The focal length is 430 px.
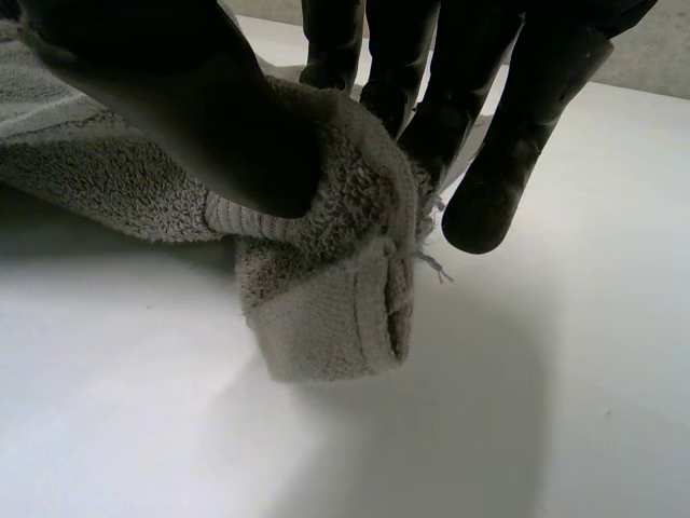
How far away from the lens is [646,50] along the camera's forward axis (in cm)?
51.5

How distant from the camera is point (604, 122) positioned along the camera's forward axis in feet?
1.374

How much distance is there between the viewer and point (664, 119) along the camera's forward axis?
44.2 centimetres

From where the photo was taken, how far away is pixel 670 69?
0.512 metres

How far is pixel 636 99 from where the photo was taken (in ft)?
1.646

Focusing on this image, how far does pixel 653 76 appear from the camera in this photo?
52.2 cm

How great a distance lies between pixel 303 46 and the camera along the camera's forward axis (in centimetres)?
60.0
